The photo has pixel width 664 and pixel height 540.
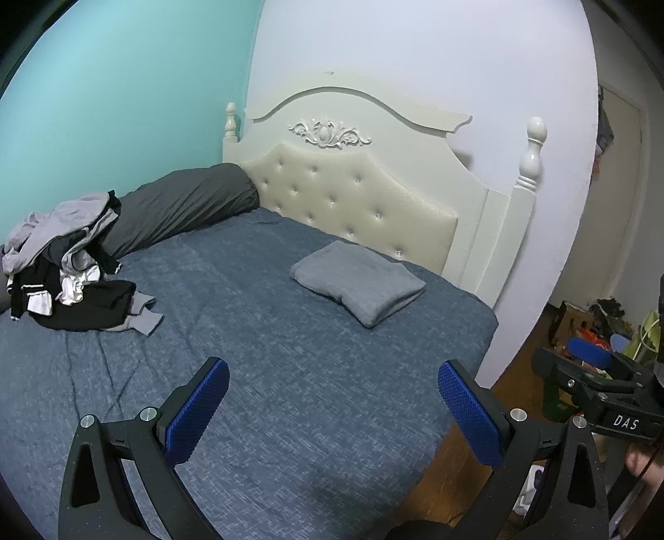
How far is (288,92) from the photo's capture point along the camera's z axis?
82.4cm

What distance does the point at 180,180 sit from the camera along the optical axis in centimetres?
91.6

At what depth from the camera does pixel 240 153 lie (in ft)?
3.805

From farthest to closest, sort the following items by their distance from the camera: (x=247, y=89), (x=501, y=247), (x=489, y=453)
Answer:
(x=247, y=89)
(x=501, y=247)
(x=489, y=453)

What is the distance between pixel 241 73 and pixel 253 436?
5.404 feet

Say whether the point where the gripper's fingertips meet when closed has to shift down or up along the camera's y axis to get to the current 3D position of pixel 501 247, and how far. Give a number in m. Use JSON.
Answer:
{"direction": "up", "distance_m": 0.143}

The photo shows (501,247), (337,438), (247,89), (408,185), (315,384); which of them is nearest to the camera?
(337,438)

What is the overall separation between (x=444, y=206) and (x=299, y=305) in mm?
503

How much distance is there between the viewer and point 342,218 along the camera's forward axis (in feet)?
2.993

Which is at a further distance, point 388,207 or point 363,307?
point 388,207

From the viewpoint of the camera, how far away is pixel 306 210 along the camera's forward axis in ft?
3.310

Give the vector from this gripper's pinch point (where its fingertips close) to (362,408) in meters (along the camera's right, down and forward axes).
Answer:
(0.051, 0.179, 0.279)

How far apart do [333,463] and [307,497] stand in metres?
0.070

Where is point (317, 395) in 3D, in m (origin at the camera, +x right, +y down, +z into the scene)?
(-0.029, 0.197, 0.434)

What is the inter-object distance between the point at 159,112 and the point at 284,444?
56.30 inches

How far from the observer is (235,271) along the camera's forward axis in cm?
75.6

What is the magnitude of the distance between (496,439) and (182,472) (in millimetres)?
432

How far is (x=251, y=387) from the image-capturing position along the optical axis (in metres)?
0.437

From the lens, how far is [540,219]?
0.567 metres

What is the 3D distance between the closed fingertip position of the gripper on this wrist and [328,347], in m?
0.412

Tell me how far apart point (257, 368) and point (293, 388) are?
0.087m

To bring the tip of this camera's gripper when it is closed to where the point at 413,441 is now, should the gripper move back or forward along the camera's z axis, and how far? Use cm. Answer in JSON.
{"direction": "forward", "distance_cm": 22.1}

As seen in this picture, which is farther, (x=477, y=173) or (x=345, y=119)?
(x=345, y=119)

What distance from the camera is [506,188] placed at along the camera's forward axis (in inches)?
24.06

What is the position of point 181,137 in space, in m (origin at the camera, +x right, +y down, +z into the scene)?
(-0.789, -0.768, 0.996)

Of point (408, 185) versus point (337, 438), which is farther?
point (408, 185)

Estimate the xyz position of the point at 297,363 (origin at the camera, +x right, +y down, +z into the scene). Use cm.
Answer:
(-7.2, 15.6, 49.6)
